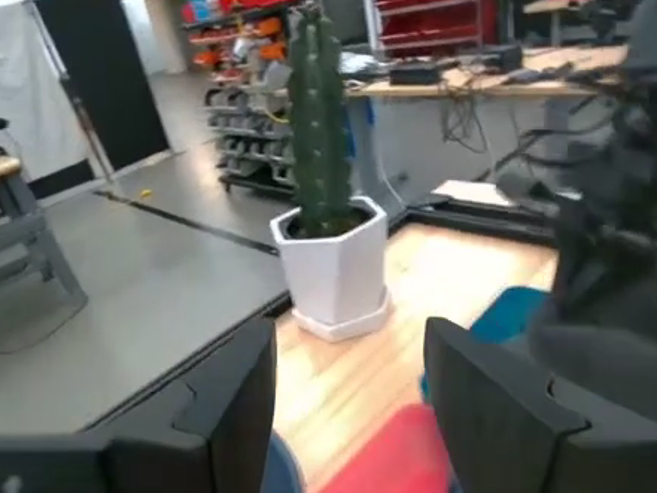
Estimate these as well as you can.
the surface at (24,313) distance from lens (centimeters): 260.1
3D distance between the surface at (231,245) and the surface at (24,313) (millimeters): 1213
